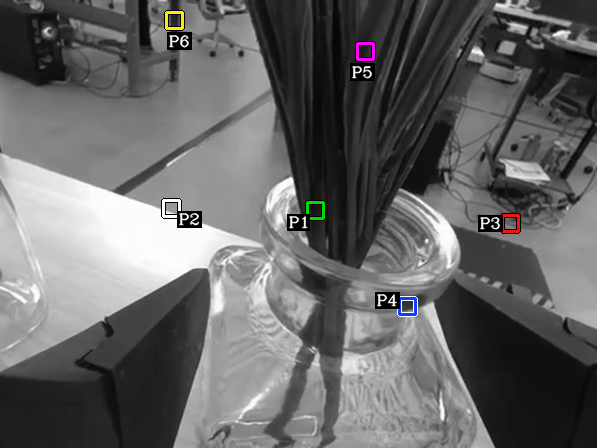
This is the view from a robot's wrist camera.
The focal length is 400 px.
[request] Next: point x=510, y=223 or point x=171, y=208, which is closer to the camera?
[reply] Point x=171, y=208, by the look of it.
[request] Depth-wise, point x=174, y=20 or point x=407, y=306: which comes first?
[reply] Point x=407, y=306 is nearer the lens.
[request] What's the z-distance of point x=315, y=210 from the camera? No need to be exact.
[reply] Close to 0.1 meters.
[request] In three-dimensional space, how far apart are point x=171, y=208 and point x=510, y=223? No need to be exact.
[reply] Roughly 2.1 meters in a straight line.
